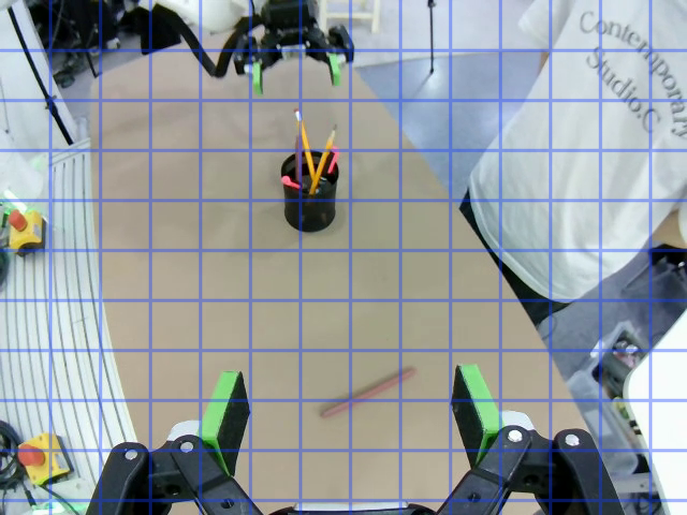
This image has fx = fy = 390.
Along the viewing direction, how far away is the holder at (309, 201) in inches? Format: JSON {"value_in": 21}
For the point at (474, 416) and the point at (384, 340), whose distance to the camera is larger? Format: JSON {"value": "point at (384, 340)"}
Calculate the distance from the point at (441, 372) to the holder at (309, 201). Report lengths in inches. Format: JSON {"value_in": 12}
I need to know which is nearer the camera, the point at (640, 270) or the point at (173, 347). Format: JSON {"value": "point at (173, 347)"}
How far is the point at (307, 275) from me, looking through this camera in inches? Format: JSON {"value_in": 23}
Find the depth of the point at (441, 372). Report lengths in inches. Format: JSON {"value_in": 21}
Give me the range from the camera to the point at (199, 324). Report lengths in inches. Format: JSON {"value_in": 21}
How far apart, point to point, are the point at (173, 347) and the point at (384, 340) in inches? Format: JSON {"value_in": 12}
